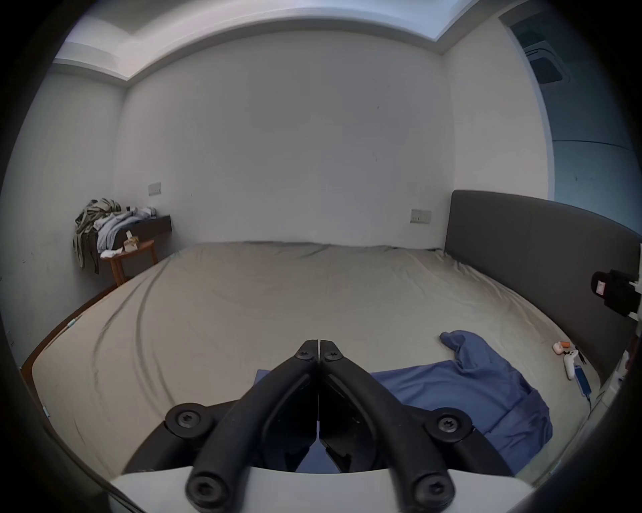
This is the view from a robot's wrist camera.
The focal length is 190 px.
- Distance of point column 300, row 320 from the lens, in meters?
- about 0.543 m
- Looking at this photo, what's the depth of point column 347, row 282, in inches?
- about 31.3 in
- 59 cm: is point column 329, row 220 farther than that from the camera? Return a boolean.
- true
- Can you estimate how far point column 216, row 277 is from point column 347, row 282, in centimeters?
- about 58.7 cm
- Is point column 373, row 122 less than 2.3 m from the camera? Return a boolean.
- true
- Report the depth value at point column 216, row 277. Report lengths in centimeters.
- about 78.0 cm
